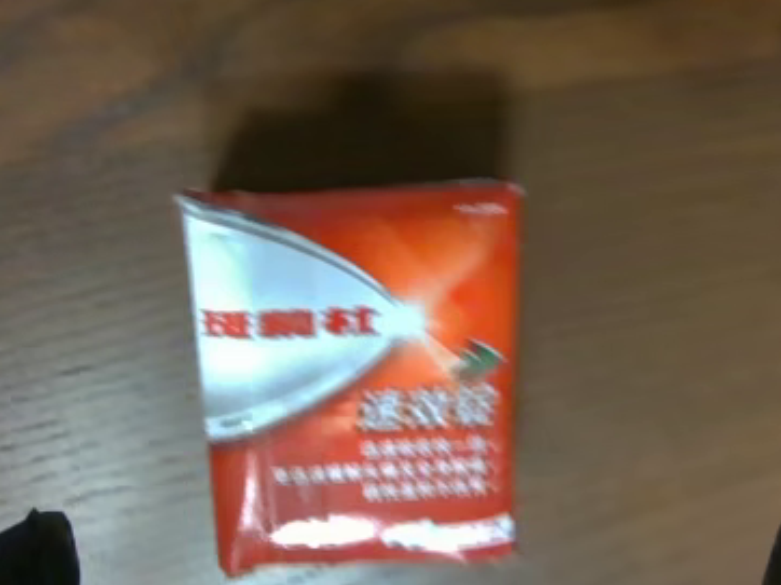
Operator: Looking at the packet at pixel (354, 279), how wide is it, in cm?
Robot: 6.7 centimeters.
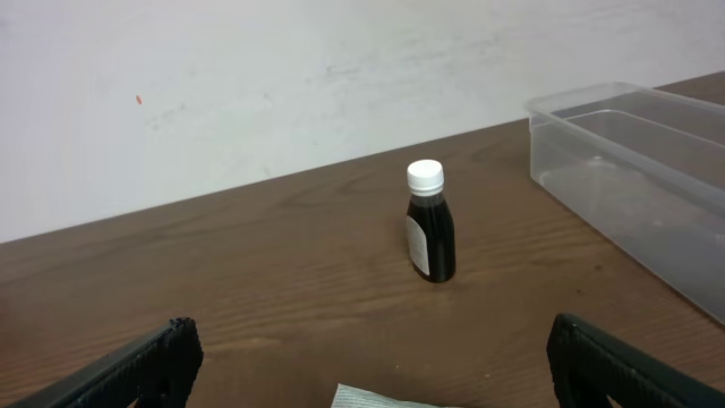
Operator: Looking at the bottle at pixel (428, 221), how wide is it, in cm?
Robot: 4.0 centimeters.
